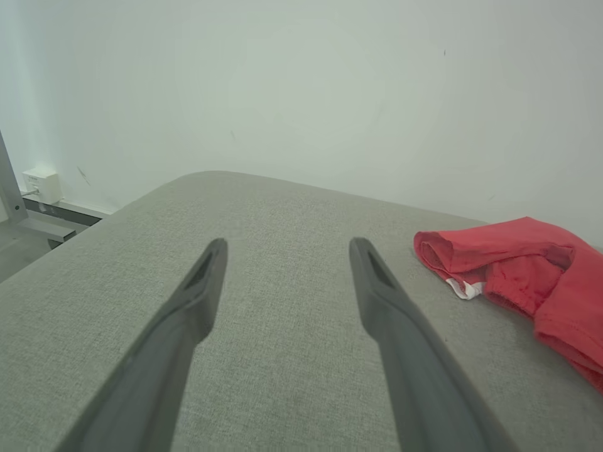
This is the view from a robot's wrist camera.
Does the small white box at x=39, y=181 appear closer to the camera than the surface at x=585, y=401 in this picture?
No
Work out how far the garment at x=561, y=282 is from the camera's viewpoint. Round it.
Roughly 27 centimeters
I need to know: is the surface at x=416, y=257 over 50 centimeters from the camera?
No
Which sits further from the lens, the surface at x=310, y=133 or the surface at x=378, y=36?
The surface at x=310, y=133
